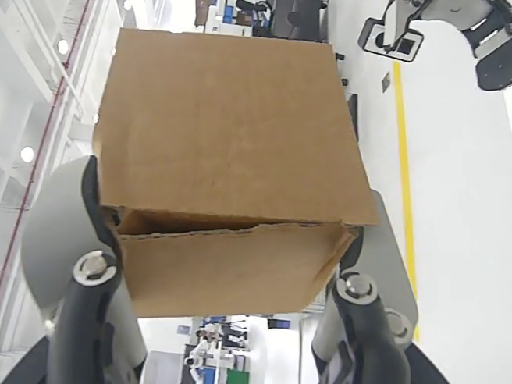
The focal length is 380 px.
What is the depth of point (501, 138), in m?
1.512
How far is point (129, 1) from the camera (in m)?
8.490
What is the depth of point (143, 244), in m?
0.107
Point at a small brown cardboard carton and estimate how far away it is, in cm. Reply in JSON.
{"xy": [232, 179], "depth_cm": 10.3}
